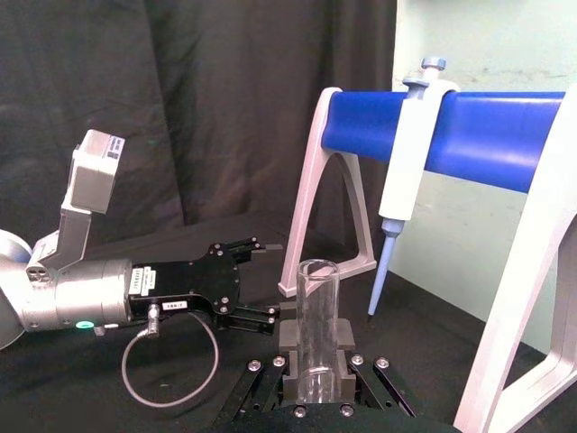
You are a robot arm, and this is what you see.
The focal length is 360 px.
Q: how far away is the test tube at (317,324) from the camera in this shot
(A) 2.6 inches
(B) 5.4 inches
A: B
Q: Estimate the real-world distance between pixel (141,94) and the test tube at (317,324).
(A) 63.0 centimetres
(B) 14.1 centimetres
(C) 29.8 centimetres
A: A
